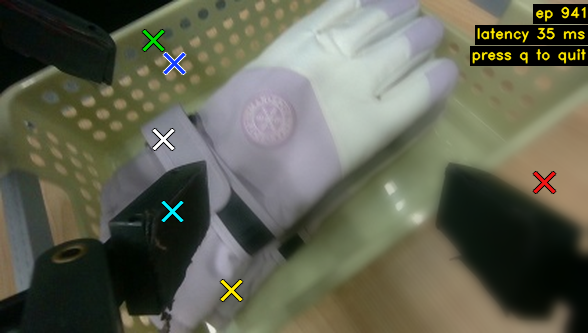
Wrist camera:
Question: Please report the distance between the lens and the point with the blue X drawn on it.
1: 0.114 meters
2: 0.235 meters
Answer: 2: 0.235 meters

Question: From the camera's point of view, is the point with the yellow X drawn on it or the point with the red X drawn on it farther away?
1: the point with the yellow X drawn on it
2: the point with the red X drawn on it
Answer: 2: the point with the red X drawn on it

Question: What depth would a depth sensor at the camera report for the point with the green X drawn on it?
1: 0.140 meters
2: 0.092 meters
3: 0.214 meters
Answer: 3: 0.214 meters

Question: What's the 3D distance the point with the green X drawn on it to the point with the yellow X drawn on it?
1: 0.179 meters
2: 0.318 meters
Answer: 1: 0.179 meters

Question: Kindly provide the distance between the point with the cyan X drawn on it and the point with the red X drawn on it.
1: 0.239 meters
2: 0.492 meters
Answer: 1: 0.239 meters

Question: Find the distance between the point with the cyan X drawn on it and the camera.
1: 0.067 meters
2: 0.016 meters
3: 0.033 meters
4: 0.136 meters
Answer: 1: 0.067 meters

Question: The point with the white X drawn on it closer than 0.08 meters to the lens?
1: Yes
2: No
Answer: 2: No

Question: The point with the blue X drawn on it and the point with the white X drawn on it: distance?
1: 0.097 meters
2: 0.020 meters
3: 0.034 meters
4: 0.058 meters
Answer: 1: 0.097 meters

